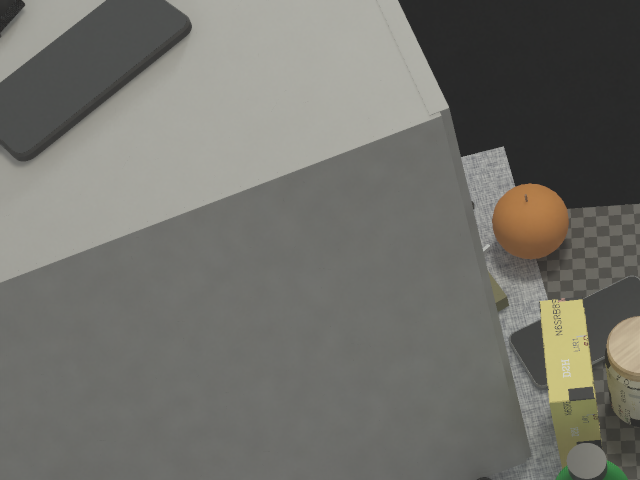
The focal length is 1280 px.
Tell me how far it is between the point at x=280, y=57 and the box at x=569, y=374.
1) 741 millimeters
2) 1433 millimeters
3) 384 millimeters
3)
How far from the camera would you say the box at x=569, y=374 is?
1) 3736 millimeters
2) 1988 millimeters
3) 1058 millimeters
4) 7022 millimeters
3)
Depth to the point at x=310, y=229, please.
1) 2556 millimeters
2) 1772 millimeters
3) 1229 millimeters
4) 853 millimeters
4)
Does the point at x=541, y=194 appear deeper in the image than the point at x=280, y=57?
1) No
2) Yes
2)
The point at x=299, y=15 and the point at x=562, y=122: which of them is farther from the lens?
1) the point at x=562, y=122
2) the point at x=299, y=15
1)
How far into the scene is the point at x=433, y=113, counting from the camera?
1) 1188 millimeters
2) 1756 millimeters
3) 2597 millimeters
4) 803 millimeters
4)
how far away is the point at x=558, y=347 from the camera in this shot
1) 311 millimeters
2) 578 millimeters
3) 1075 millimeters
3)
